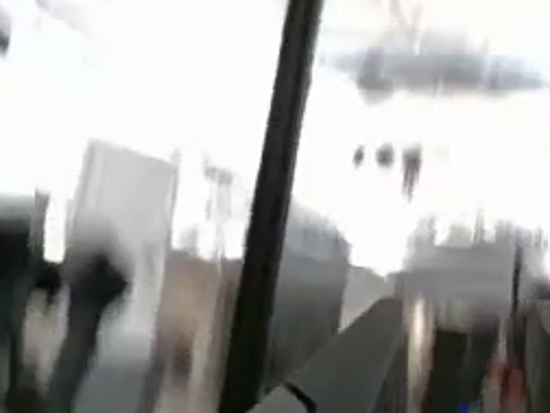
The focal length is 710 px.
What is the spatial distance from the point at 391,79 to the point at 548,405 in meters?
3.95

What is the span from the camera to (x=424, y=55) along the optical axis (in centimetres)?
370.8

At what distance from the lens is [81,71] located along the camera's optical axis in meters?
4.16

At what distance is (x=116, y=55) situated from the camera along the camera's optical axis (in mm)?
4154

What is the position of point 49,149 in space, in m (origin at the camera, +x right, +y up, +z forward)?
(-1.208, 0.311, 4.170)

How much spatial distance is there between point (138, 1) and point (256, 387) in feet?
11.16

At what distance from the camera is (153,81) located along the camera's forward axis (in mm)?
4171

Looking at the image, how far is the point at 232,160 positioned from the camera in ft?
13.62

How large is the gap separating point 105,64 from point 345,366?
4.27m

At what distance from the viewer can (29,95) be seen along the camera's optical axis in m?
4.13

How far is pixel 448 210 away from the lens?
454.3cm

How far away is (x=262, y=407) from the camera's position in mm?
73

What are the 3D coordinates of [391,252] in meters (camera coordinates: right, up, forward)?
(0.781, -0.304, 4.666)

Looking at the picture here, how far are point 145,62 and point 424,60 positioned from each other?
1.56m

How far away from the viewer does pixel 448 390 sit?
4.49 meters

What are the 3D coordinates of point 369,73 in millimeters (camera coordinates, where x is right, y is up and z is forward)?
(534, 739, 3927)
